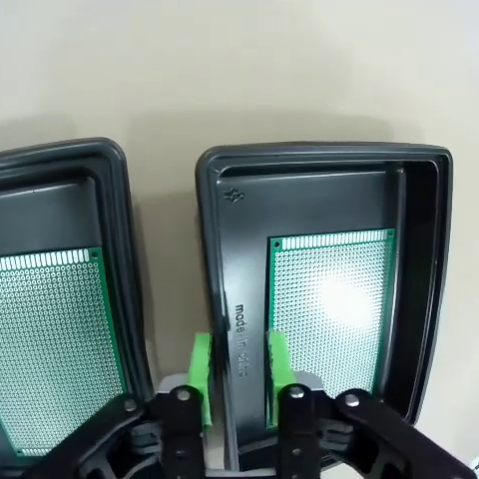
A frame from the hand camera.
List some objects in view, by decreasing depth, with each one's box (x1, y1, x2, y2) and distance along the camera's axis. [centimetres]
1. green perforated circuit board: [268, 230, 395, 396], 17.3 cm
2. black plastic tray: [196, 143, 452, 470], 15.2 cm

